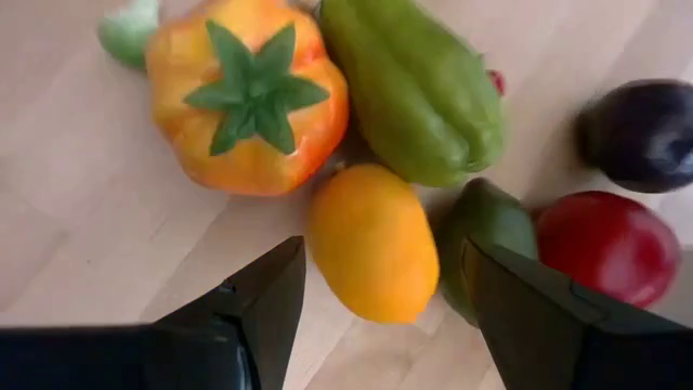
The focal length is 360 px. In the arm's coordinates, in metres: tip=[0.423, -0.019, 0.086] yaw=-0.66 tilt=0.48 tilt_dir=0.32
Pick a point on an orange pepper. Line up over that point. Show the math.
Orange pepper: pixel (251, 169)
Where the gripper would land: (345, 243)
Offset right in the picture ≈ -0.038 m
Offset up in the picture ≈ 0.029 m
Picture right, in the arm's axes = (cos(yaw), sin(yaw)) = (cos(-0.66), sin(-0.66)) = (0.790, -0.613)
Picture up, in the arm's axes = (-sin(yaw), cos(yaw)) = (0.613, 0.790)
Move = offset right × picture right + offset up × picture up = -0.038 × (0.790, -0.613) + 0.029 × (0.613, 0.790) = (-0.012, 0.046) m
Target = tip + move = (0.423, -0.019) + (-0.012, 0.046) = (0.411, 0.027) m
Distance to move = √((-0.012)² + 0.046²) = 0.048 m
Already lined up (within 0.02 m)? 0.048 ≥ 0.02, so no
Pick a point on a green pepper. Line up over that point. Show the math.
Green pepper: pixel (425, 95)
Where the gripper would land: (345, 243)
Offset right in the picture ≈ 0.025 m
Offset up in the picture ≈ 0.057 m
Picture right, in the arm's axes = (cos(yaw), sin(yaw)) = (cos(-0.66), sin(-0.66)) = (0.790, -0.613)
Picture up, in the arm's axes = (-sin(yaw), cos(yaw)) = (0.613, 0.790)
Move = offset right × picture right + offset up × picture up = 0.025 × (0.790, -0.613) + 0.057 × (0.613, 0.790) = (0.055, 0.030) m
Target = tip + move = (0.423, -0.019) + (0.055, 0.030) = (0.478, 0.011) m
Distance to move = √(0.055² + 0.030²) = 0.063 m
Already lined up (within 0.02 m)? 0.063 ≥ 0.02, so no
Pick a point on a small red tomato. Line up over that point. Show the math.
Small red tomato: pixel (607, 243)
Where the gripper would land: (345, 243)
Offset right in the picture ≈ 0.138 m
Offset up in the picture ≈ -0.003 m
Picture right, in the arm's axes = (cos(yaw), sin(yaw)) = (cos(-0.66), sin(-0.66)) = (0.790, -0.613)
Picture up, in the arm's axes = (-sin(yaw), cos(yaw)) = (0.613, 0.790)
Move = offset right × picture right + offset up × picture up = 0.138 × (0.790, -0.613) + (-0.003) × (0.613, 0.790) = (0.107, -0.087) m
Target = tip + move = (0.423, -0.019) + (0.107, -0.087) = (0.530, -0.106) m
Distance to move = √(0.107² + (-0.087)²) = 0.138 m
Already lined up (within 0.02 m)? 0.138 ≥ 0.02, so no
